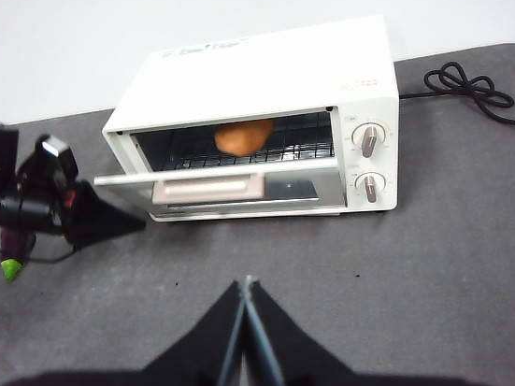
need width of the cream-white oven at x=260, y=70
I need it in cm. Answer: I'd say 35.3 cm.
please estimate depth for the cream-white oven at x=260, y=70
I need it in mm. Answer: Its depth is about 545 mm.
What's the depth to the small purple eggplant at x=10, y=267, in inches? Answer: About 25.8 in from the camera.
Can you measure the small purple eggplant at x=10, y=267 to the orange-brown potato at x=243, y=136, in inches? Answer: I'd say 16.7 in.
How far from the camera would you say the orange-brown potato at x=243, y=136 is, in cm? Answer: 53.1 cm.
